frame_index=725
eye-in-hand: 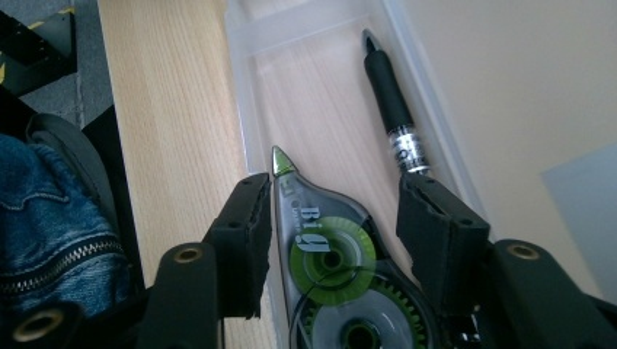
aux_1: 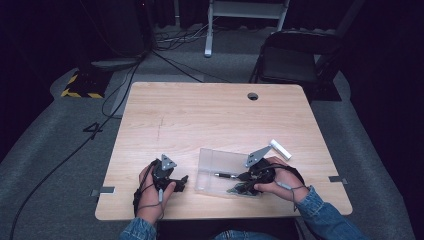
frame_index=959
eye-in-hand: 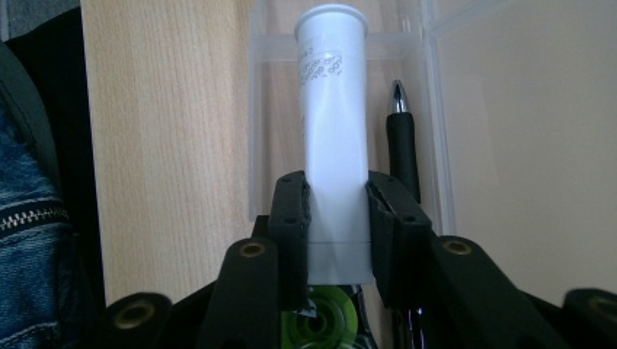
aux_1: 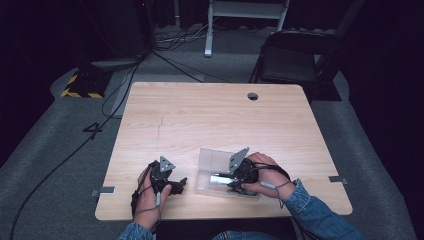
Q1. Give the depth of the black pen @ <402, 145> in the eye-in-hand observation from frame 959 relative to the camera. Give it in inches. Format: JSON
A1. {"result_in": 5.3}

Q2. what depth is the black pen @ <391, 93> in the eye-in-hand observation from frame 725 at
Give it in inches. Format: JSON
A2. {"result_in": 5.3}

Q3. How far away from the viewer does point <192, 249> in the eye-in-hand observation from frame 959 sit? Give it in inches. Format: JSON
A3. {"result_in": 5.3}

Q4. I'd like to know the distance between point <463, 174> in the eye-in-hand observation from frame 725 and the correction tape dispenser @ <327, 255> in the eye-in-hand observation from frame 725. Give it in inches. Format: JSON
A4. {"result_in": 2.9}

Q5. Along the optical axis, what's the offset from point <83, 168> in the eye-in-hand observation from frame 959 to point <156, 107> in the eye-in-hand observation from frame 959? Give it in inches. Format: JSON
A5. {"result_in": -2.2}

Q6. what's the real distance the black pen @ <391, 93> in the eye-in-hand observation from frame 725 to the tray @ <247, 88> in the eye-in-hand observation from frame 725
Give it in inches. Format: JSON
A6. {"result_in": 2.8}

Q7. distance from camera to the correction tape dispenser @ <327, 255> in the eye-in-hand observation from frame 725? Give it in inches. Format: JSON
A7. {"result_in": 3.4}

